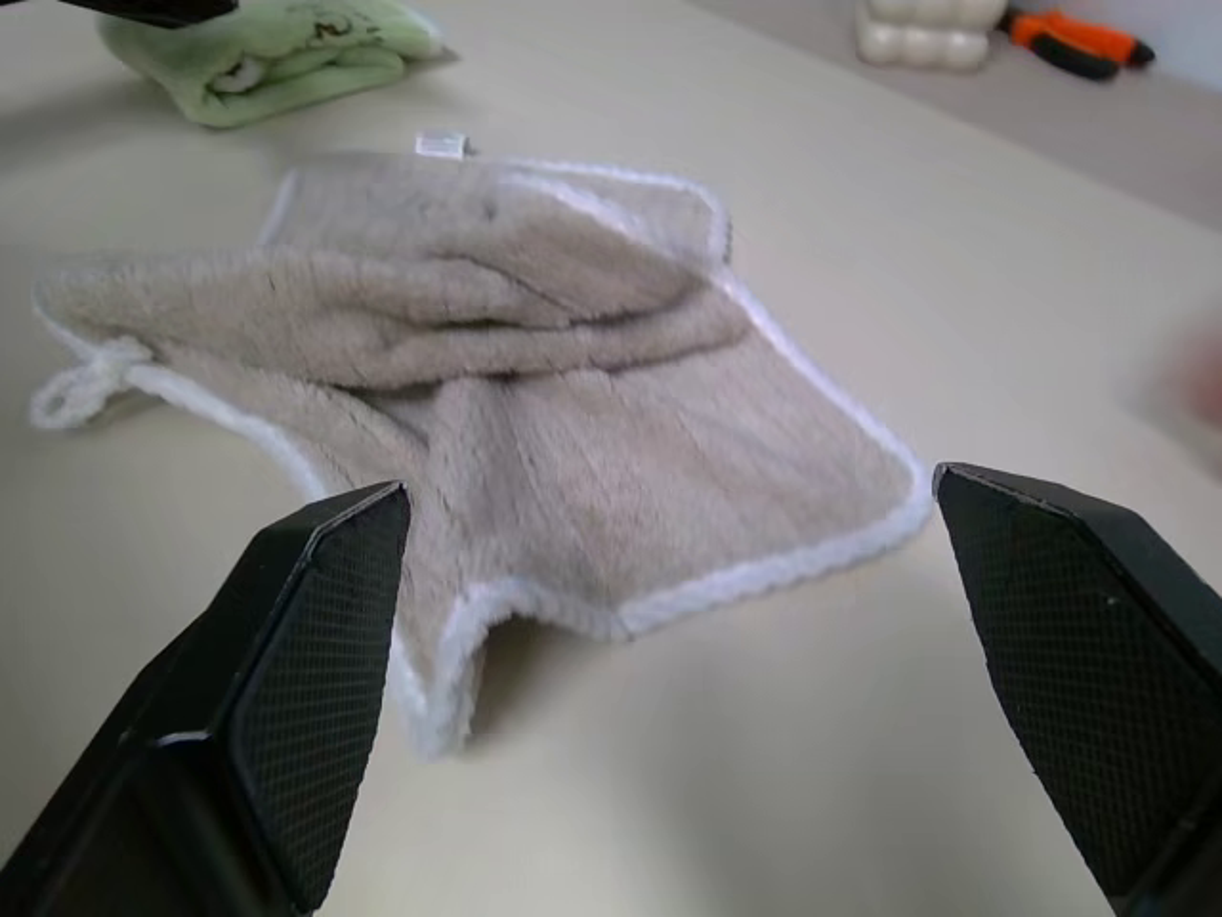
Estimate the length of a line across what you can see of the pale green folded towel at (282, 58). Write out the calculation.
Physical size ≈ 16.6 cm
Edge pixels: (141, 74), (441, 42)
Size in pixels = sqrt((441 - 141)^2 + (74 - 42)^2) = 302 px
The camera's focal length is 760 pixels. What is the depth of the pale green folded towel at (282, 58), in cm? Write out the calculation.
Depth = focal length * physical size / size in pixels = 760 * 16.6 / 302 = 41.8 cm
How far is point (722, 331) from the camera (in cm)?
29.0
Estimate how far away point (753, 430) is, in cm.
25.7
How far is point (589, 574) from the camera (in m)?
0.212
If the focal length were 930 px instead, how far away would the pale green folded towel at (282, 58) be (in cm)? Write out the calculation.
Depth = focal length * physical size / size in pixels = 930 * 16.6 / 302 = 51.1 cm
